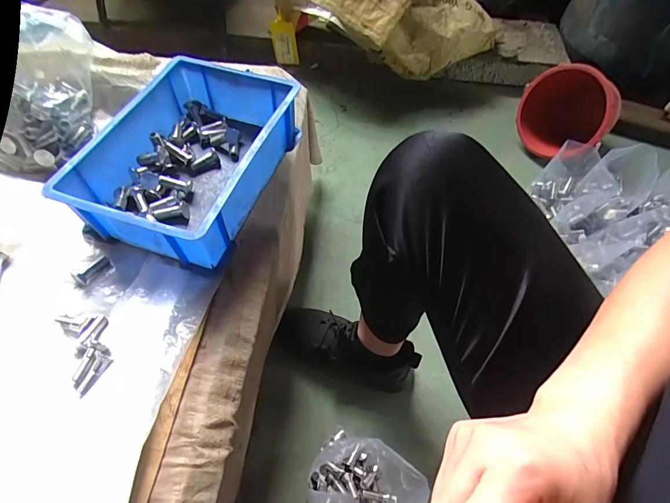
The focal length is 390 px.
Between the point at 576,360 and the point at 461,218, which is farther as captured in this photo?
the point at 461,218

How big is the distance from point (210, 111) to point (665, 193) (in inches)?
33.28

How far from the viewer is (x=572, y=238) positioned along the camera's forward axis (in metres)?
0.73

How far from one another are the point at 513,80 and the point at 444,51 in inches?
10.72

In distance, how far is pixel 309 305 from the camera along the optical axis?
2.327 feet

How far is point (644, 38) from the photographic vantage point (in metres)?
1.00

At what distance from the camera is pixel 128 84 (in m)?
0.51

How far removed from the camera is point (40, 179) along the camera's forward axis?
449mm

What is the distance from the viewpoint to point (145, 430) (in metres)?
0.31

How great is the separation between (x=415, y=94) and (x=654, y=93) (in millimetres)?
713

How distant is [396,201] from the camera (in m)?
0.35

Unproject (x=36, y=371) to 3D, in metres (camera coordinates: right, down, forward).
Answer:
(-0.267, 0.107, 0.348)

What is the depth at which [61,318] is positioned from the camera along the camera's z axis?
0.37 meters

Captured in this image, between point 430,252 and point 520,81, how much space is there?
3.240 ft

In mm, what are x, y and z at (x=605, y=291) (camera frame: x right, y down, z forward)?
(483, 72, 694)

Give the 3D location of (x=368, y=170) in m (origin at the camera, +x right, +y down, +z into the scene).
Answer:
(0.077, -0.184, 0.884)

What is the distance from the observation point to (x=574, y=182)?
2.583 ft

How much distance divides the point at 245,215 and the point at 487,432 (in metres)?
0.32

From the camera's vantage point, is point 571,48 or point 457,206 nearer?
point 457,206

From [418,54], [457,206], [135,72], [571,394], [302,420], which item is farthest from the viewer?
[418,54]

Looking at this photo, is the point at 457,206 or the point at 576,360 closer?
the point at 576,360

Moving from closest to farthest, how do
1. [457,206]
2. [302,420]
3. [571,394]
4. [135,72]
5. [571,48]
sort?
1. [571,394]
2. [457,206]
3. [135,72]
4. [302,420]
5. [571,48]

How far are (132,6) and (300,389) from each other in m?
0.94
